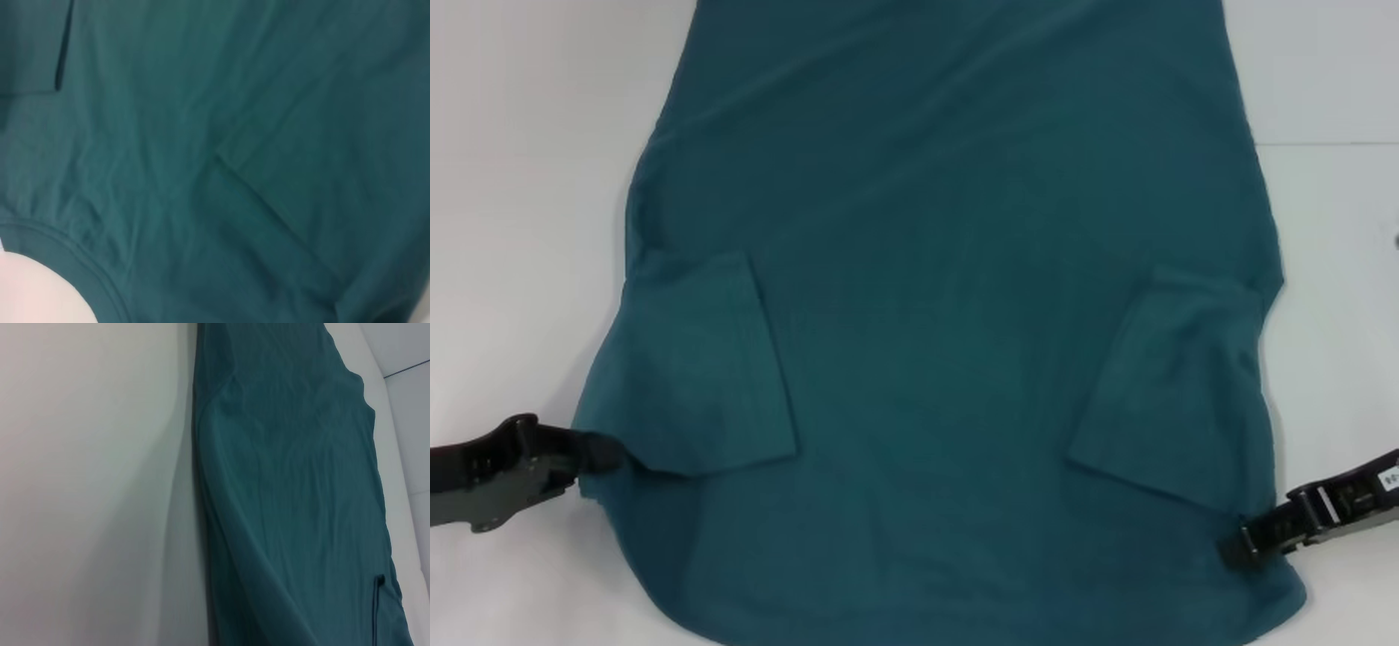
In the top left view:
Is the point at (92, 51) in front of the point at (13, 37), as seen from the camera? Answer yes or no.
Answer:
Yes.
Farther one, the point at (168, 22) or the point at (416, 232)?
Answer:
The point at (168, 22).
Depth to the blue shirt at (202, 135), please.
Answer:
Approx. 255 mm.
Tell me the distance between the camera and the point at (251, 212).
Answer:
Approx. 227 mm.
Can you measure the blue shirt at (202, 135) to the point at (185, 87)?
Answer:
Approx. 38 mm.
please estimate depth for the point at (185, 87)
Answer:
Approx. 271 mm.
Taking depth into account, what's the distance between the point at (13, 37) and the point at (92, 51)?
Answer:
Approx. 119 mm.
